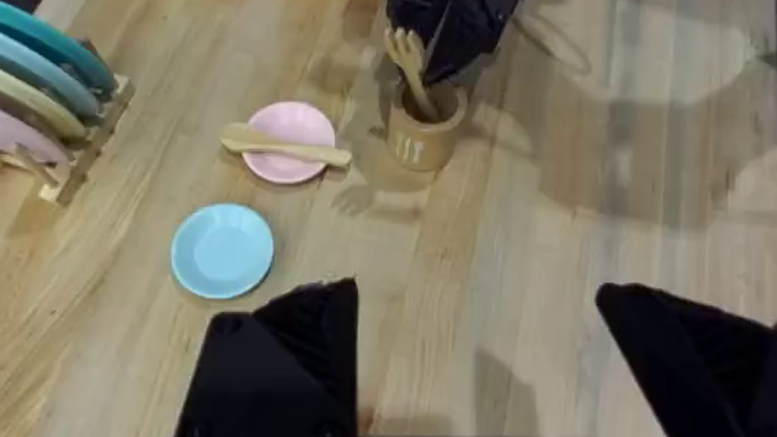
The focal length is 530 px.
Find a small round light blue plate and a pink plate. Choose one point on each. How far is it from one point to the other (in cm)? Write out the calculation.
Small round light blue plate: at (223, 241), depth ≈ 41.9 cm
Pink plate: at (294, 121), depth ≈ 45.6 cm
Gap across the image ≈ 11.6 cm
Depth gap = 45.6 − 41.9 = 3.7 cm
Straight-line distance = √(gap across the image² + depth gap²) = √(11.6² + 3.7²) = 12.2 cm
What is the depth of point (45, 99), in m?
0.364
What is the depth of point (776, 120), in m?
0.477
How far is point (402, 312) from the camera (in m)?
0.405
